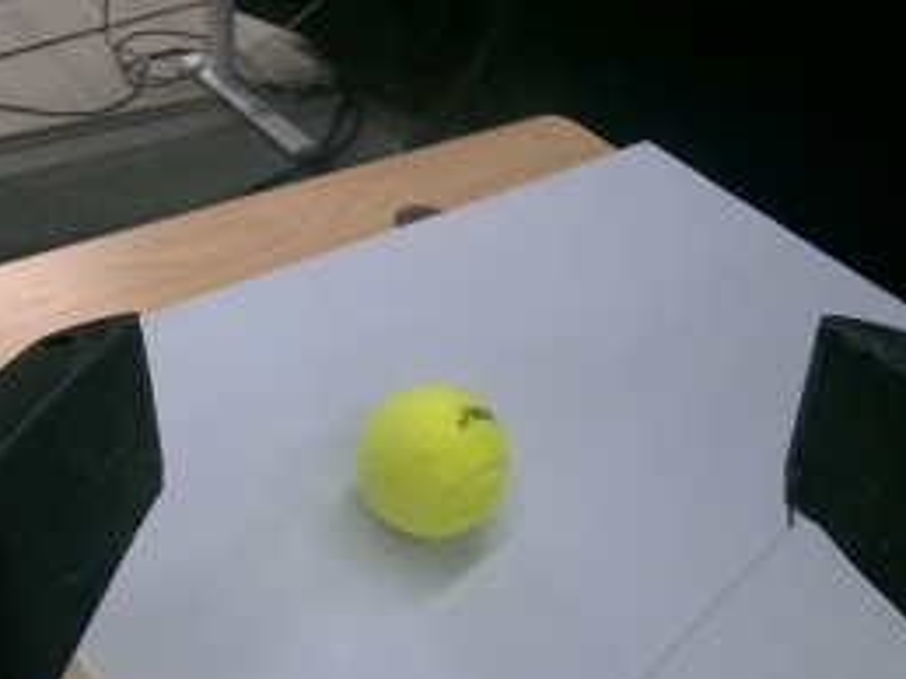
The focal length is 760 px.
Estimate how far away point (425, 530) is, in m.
0.314
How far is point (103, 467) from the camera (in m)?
0.085
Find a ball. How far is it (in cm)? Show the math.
Position in the image: (435, 460)
Edges: (355, 460), (508, 460)
Span in pixels = 508 - 355 = 153 px
Actual span: about 6.4 cm
Depth = focal length * actual span / span in pixels = 760 * 6.4 / 153 = 31.8 cm
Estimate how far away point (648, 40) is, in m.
1.393
